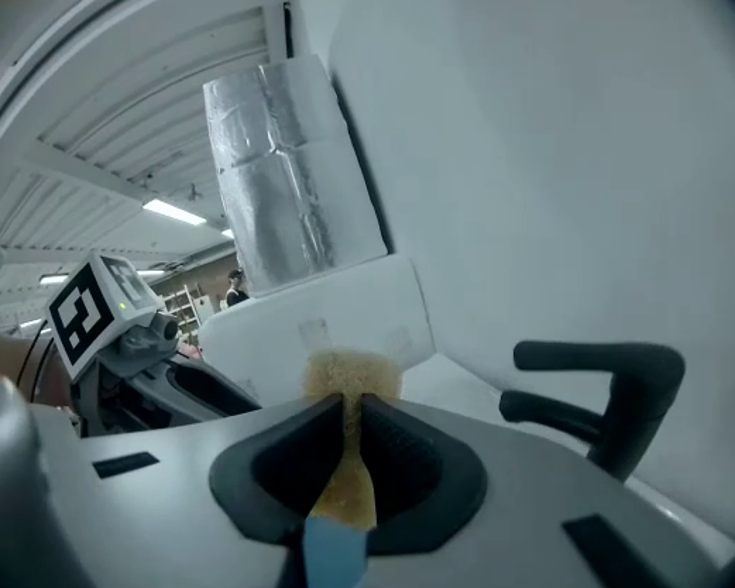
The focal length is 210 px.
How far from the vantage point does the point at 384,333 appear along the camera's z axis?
0.46 metres

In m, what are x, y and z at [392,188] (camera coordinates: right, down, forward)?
(0.059, -0.235, 0.445)

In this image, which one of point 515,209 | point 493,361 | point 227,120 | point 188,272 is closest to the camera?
point 515,209

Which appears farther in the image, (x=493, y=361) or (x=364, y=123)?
(x=364, y=123)

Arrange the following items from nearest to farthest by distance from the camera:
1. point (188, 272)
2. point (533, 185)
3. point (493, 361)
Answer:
point (533, 185) → point (493, 361) → point (188, 272)

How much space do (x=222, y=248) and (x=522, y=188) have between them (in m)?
5.48

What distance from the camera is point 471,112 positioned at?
0.627 feet

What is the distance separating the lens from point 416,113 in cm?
27.4

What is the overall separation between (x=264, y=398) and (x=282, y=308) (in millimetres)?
209

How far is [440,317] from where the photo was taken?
432mm

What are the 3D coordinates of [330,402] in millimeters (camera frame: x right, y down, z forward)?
(-17, 52, 94)

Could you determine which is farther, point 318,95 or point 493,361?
point 318,95

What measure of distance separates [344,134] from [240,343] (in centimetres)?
57.0

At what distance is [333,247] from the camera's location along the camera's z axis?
1.669 ft

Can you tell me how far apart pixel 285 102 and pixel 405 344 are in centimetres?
70.1

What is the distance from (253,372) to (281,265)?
0.25 m

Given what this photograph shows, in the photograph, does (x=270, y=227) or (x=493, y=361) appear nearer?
(x=493, y=361)

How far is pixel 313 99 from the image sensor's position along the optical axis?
1.468 ft

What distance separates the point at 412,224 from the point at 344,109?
41.1 cm

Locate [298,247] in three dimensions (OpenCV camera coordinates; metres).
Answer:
(-0.165, -0.112, 0.486)

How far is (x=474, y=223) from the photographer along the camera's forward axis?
0.27 m

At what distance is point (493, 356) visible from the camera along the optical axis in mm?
302

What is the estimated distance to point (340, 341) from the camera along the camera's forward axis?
43.9 cm
